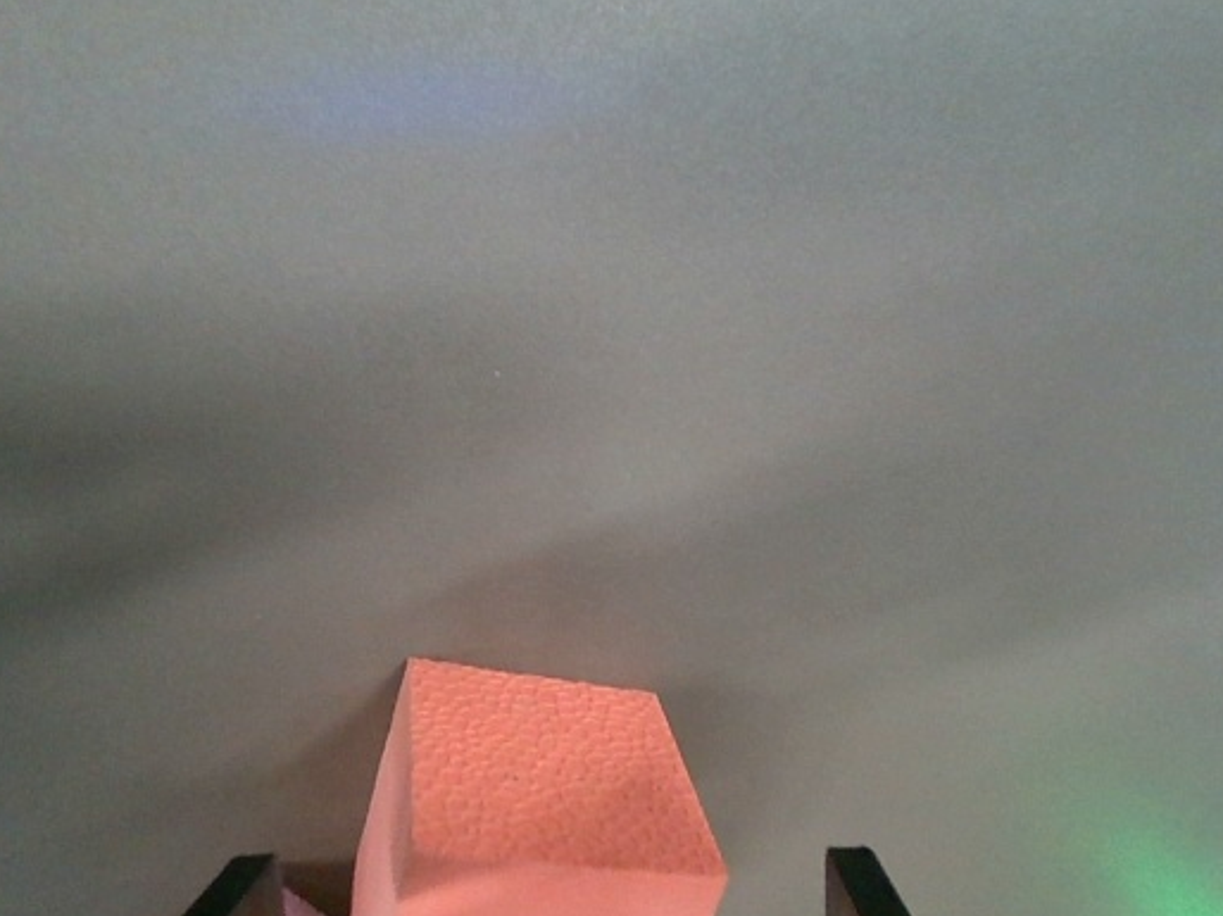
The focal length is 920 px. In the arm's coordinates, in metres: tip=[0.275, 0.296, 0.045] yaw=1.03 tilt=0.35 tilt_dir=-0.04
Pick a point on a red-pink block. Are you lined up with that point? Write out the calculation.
Red-pink block: pixel (543, 869)
Going straight down, the gripper lands at: (559, 862)
Gap right in the image ≈ -0.003 m
Gap up in the image ≈ 0.005 m
Image right, in the arm's axes = (cos(yaw), sin(yaw)) = (cos(1.03), sin(1.03)) = (0.515, 0.857)
Image up, in the arm's axes = (-sin(yaw), cos(yaw)) = (-0.857, 0.515)
Move = gap right · image right + gap up · image up = -0.003 · (0.515, 0.857) + 0.005 · (-0.857, 0.515) = (-0.006, 0.000) m
Target = tip + move = (0.275, 0.296) + (-0.006, 0.000) = (0.269, 0.296) m
Length of the move = √((-0.006)² + 0.000²) = 0.006 m
Lined up (within 0.02 m)? 0.006 < 0.02, so yes
